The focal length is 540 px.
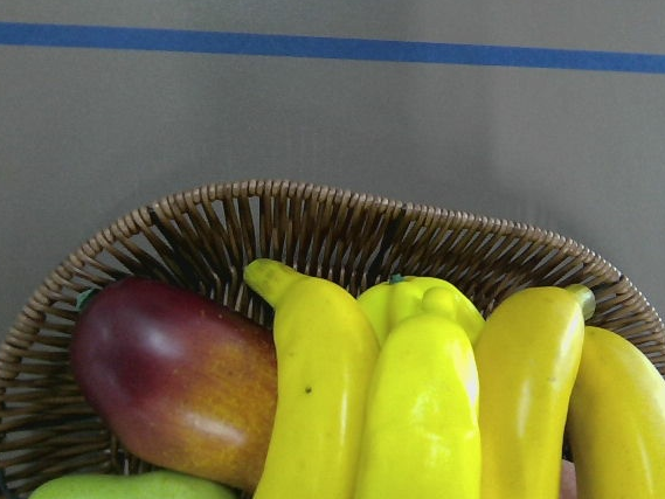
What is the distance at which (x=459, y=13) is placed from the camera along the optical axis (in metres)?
0.27

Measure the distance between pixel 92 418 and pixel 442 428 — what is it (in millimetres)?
178

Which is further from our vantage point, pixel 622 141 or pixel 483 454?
pixel 622 141

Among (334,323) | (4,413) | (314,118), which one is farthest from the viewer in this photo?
(314,118)

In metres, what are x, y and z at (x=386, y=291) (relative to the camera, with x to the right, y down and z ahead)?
(0.020, 0.016, 0.200)

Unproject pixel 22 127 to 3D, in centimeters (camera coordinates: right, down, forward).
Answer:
(-14.0, -5.5, 24.6)

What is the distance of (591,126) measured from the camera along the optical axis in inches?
11.14

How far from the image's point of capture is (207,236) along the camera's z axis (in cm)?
23.3

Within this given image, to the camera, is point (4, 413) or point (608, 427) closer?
point (608, 427)

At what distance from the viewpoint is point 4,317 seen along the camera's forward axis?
249 millimetres

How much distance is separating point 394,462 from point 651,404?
0.267 feet

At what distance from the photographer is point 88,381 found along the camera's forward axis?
7.73 inches

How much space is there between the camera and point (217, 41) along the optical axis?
0.26 metres

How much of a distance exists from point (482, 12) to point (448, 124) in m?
0.06

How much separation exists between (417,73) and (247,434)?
18.7cm

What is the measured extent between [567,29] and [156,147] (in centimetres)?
21.8

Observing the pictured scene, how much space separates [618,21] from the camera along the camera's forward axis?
28.2cm

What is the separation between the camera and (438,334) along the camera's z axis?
5.83 inches

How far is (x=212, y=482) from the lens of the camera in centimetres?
21.2

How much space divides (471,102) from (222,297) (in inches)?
6.21

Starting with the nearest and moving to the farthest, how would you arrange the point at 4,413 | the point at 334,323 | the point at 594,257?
the point at 334,323 < the point at 4,413 < the point at 594,257

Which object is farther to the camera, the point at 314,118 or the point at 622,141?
the point at 622,141

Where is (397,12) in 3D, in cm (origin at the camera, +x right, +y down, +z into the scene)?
(3.3, -11.8, 26.6)
